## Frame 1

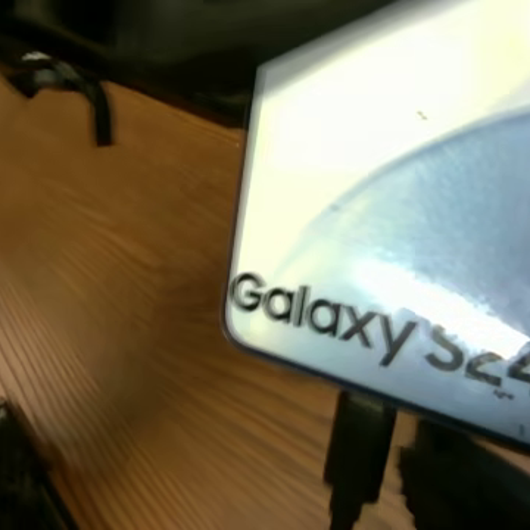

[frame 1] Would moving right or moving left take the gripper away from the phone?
left
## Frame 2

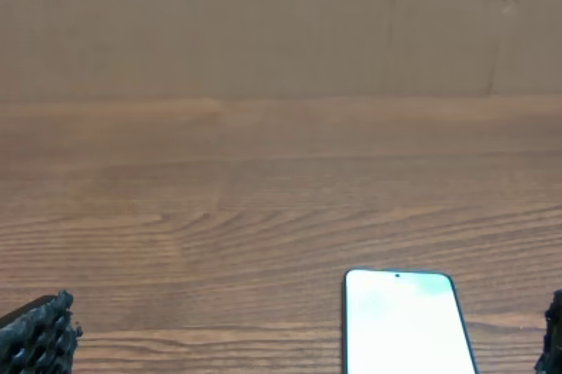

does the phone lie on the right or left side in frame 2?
right
